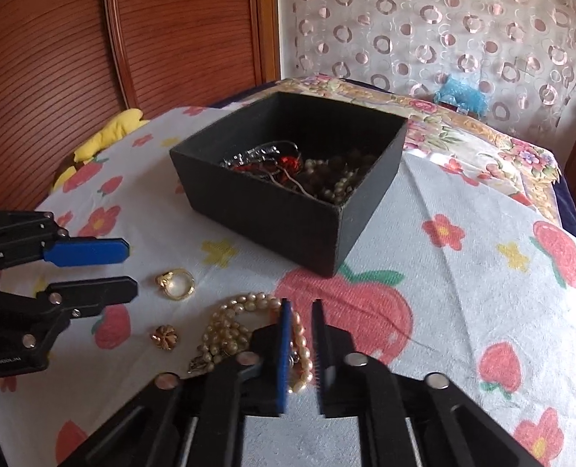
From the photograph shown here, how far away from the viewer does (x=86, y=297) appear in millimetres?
102

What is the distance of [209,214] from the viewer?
0.620 feet

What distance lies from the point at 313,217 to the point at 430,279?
8.8 centimetres

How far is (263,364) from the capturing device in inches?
2.99

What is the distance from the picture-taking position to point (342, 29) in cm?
152.8

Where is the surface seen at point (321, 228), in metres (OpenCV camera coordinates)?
(0.016, -0.002, 0.125)

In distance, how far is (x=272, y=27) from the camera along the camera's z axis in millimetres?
1687

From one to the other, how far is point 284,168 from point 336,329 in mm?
127

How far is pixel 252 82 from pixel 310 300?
4.353 feet

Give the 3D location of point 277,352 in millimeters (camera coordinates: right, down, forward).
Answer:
(-4, 40, 83)

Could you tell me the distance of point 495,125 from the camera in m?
1.326

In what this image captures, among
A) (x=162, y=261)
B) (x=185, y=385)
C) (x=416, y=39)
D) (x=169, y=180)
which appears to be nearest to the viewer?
(x=185, y=385)

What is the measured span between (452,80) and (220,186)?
201.0cm

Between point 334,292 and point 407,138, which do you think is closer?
point 334,292

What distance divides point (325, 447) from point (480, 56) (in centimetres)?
209.8

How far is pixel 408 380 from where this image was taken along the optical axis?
66 mm

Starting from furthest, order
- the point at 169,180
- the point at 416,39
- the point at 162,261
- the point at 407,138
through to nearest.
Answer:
the point at 416,39 → the point at 407,138 → the point at 169,180 → the point at 162,261

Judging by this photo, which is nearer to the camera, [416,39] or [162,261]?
[162,261]

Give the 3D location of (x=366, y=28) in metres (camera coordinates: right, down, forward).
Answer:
(0.547, -1.519, 1.435)

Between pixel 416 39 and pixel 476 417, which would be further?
pixel 416 39

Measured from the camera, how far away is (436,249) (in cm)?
16.0

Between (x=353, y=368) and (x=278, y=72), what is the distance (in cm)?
247.4

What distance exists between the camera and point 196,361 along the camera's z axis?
0.122 m
